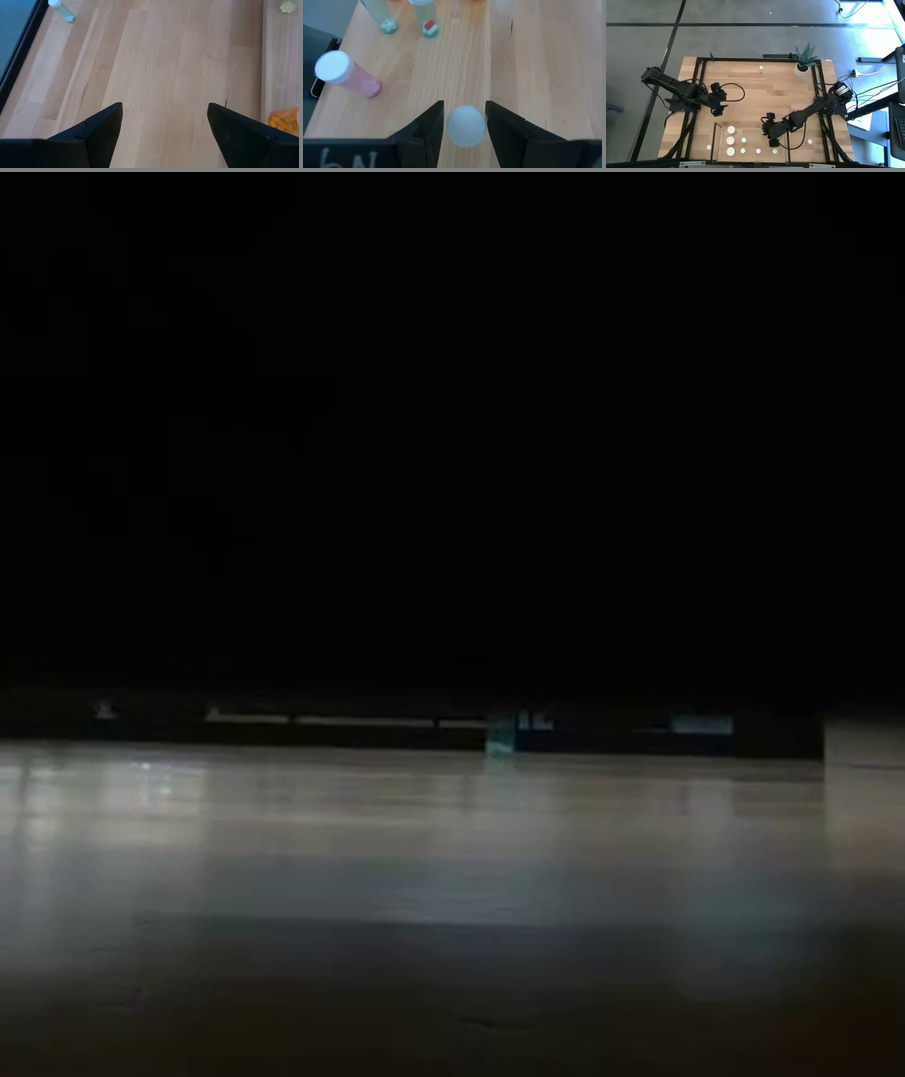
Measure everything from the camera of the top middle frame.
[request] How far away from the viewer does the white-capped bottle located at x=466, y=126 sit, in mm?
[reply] It's roughly 99 millimetres from the lens.
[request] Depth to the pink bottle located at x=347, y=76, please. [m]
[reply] I'd estimate 0.121 metres.
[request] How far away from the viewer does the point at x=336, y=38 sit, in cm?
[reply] I'd estimate 20.5 centimetres.
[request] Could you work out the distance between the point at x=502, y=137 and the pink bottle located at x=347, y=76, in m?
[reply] It comes to 0.124 metres.
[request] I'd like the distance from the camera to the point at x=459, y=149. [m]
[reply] About 0.150 metres from the camera.
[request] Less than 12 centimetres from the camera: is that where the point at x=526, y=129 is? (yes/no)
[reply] yes
